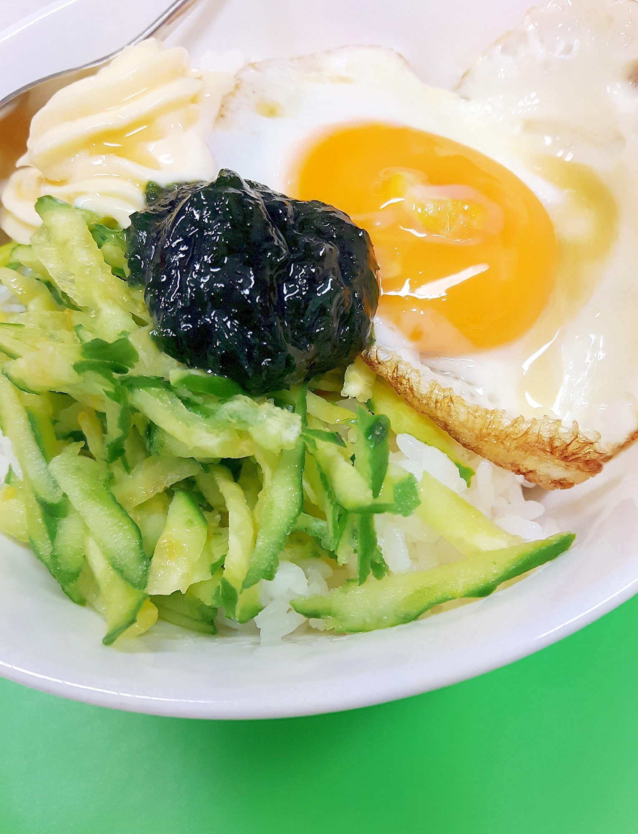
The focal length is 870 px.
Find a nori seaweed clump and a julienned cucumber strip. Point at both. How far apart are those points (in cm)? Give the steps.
Nori seaweed clump: at (252, 280), depth ≈ 11.8 cm
Julienned cucumber strip: at (426, 588), depth ≈ 11.1 cm
Offset in the image plane ≈ 4.6 cm
Depth offset = 11.8 - 11.1 = 0.7 cm
Straight-line distance = √(offset in the image plane² + depth offset²) = √(4.6² + 0.7²) = 4.7 cm
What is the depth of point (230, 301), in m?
0.118
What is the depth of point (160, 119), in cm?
15.4
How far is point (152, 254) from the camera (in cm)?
12.5
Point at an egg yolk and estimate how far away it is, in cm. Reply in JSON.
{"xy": [439, 232], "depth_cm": 14.4}
